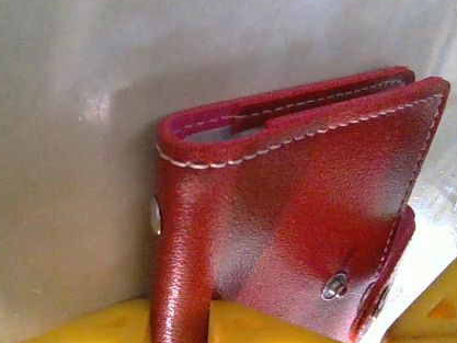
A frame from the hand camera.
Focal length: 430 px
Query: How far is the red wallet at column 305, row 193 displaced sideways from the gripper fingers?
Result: Right: 2.4 centimeters.
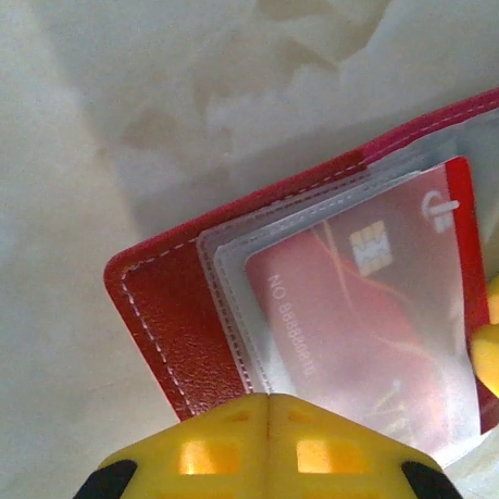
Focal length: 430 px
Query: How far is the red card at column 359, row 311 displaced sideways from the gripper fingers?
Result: Right: 2.2 centimeters.
